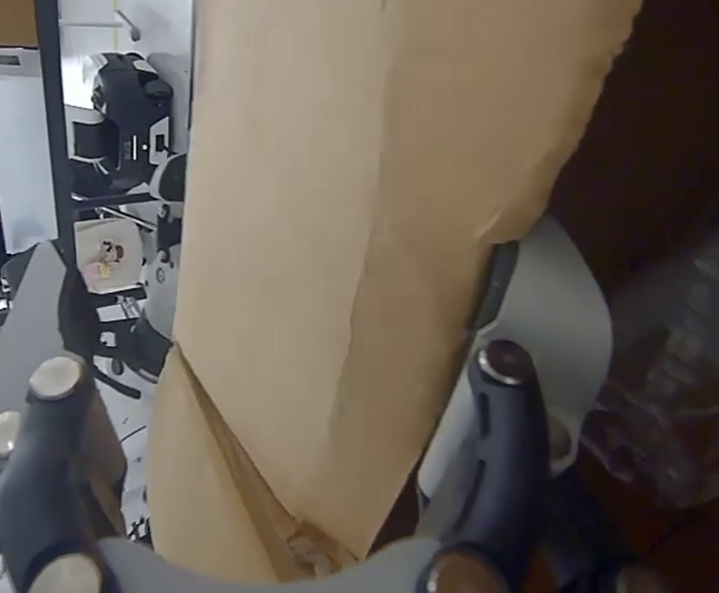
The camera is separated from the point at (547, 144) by 91 mm.
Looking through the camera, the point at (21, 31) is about 577 mm away.
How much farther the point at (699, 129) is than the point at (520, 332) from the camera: 93 mm.
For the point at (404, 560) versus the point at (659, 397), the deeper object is the point at (659, 397).
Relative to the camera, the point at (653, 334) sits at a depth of 222 mm.
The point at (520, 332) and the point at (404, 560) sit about 40 mm from each other.
